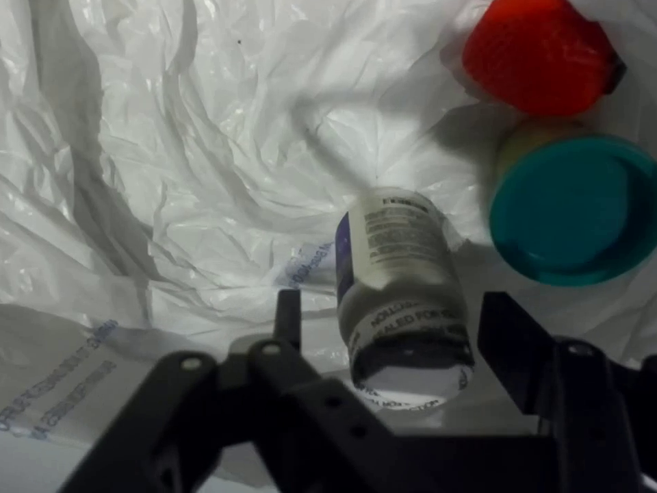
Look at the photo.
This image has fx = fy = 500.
Operator: Tell me the distance between the camera and the grey-white bottle seen at (402, 274).
Robot: 17.3 cm
Operator: what is distance of the teal-lidded tub seen at (579, 206) to the camera
Robot: 15.9 cm
Operator: how wide would u say the grey-white bottle seen at (402, 274) is
Robot: 4.4 cm
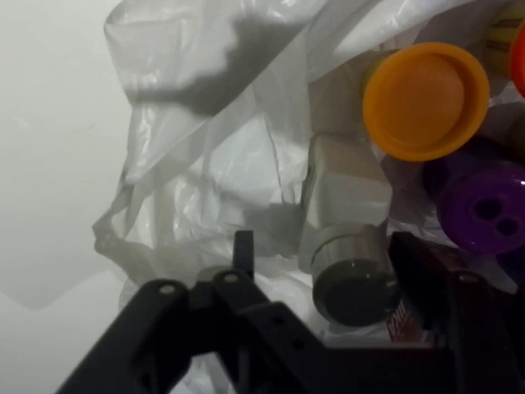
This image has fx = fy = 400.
Operator: Tell me the distance between the camera and the dark purple container seen at (493, 207).
Robot: 18.9 cm
Operator: what is distance of the white bottle seen at (347, 202) to the camera
Robot: 16.4 cm
Operator: how wide would u say the orange-lidded jar seen at (425, 102) is
Robot: 5.0 cm
